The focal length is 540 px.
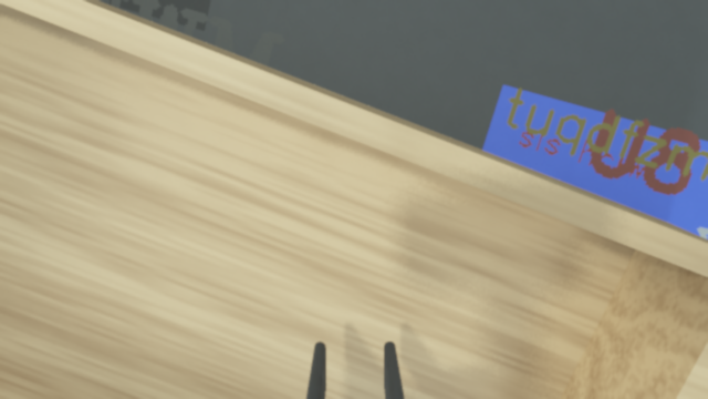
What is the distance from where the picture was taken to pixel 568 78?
172mm

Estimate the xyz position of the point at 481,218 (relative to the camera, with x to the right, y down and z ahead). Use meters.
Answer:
(0.042, 0.006, 0.179)

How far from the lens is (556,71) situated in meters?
0.17

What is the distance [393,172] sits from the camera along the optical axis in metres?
0.18

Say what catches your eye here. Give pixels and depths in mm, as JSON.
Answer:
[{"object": "bin", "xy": [301, 239], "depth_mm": 184}]

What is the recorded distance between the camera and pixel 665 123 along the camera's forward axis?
0.17 m

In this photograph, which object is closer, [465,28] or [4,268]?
[465,28]

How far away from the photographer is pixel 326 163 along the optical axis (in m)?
0.18

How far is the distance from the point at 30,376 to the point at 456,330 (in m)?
0.15

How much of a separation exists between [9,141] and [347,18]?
121 mm

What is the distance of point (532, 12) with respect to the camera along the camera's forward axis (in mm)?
169

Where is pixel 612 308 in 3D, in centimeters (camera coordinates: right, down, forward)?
(8.5, 3.6, 17.9)

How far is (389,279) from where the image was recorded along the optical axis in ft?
0.61

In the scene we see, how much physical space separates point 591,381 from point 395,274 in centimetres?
7.1

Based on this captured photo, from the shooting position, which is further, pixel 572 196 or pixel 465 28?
pixel 465 28

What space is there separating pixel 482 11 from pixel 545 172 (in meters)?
0.06

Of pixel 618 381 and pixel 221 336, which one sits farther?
pixel 221 336

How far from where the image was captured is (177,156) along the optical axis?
181mm
